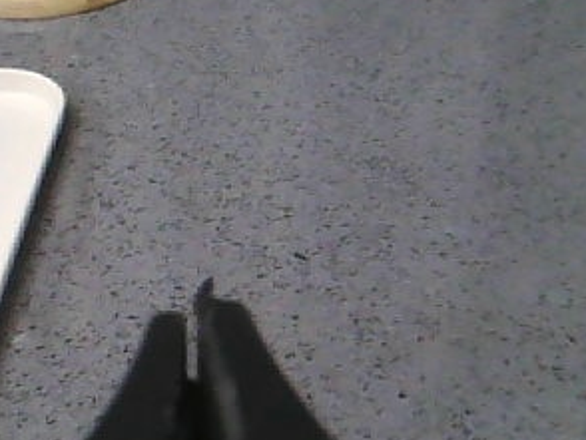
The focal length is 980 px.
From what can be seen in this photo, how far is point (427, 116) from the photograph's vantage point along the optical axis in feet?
1.543

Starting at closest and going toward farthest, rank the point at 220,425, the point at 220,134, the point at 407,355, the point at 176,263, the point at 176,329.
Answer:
the point at 220,425
the point at 176,329
the point at 407,355
the point at 176,263
the point at 220,134

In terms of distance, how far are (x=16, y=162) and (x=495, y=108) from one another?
225 mm

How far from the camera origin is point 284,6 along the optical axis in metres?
0.554

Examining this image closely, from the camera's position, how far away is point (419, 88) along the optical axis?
0.489 m

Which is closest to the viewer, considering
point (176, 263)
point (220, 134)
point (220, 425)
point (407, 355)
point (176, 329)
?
point (220, 425)

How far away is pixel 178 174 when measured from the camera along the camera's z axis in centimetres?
42.7

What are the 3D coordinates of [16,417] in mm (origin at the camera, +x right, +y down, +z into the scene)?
(-90, 64, 323)

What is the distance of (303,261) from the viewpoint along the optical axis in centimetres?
38.7

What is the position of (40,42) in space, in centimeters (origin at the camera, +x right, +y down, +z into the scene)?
(-13.5, -9.5, 51.3)

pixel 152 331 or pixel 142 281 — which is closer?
pixel 152 331

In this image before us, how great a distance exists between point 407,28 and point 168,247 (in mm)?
218

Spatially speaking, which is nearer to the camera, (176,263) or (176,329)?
(176,329)

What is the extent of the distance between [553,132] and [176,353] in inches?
15.24

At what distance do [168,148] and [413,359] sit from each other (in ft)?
0.509

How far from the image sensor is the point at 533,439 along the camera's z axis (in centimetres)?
32.9

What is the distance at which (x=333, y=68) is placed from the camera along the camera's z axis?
19.77 inches

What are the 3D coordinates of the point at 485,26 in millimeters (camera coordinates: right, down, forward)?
(104, -105, 541)

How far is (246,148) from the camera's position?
17.51 inches

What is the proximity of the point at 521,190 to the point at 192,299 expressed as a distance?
15.2 centimetres

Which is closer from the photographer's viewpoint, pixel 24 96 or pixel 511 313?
pixel 511 313

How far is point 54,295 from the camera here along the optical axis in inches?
14.42

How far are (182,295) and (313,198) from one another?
80 millimetres
